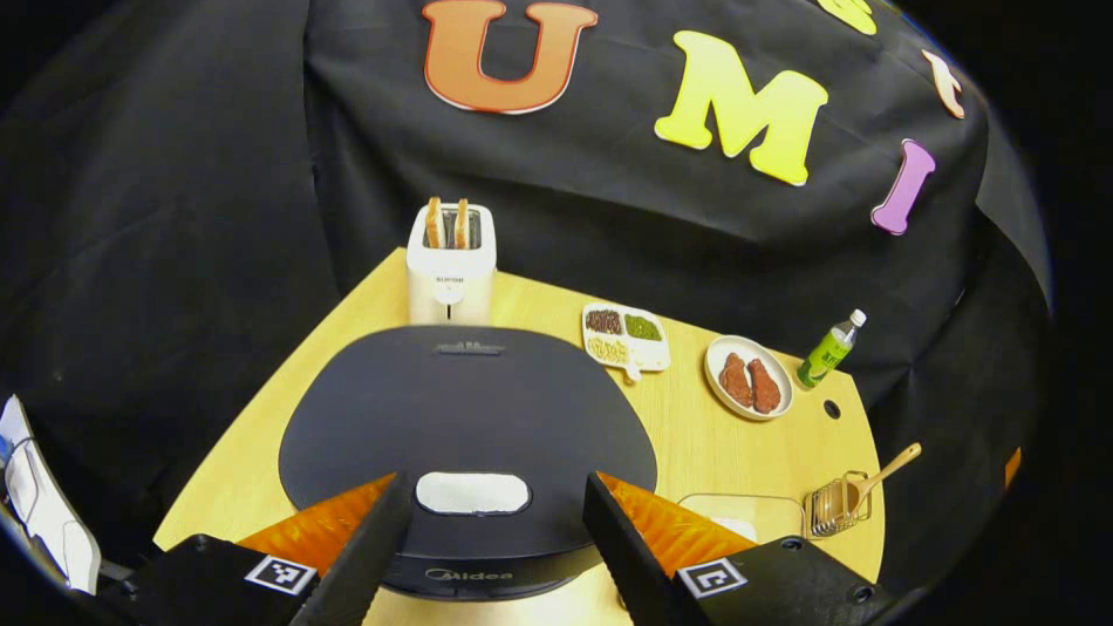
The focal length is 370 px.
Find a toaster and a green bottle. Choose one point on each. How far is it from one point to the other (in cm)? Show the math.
Toaster: pixel (452, 260), depth: about 43.9 cm
Green bottle: pixel (831, 348), depth: about 47.9 cm
Gap across the image: about 64.5 cm
Depth gap = 47.9 - 43.9 = 4.0 cm
Distance = sqrt(gap across the image^2 + depth gap^2) = sqrt(64.5^2 + 4.0^2) = 64.6 cm
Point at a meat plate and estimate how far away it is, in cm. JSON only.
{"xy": [749, 378], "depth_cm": 54.6}
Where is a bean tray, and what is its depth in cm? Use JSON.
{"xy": [626, 337], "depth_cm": 58.2}
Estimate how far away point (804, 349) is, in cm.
71.2
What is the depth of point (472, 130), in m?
0.586
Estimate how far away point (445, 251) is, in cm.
45.2
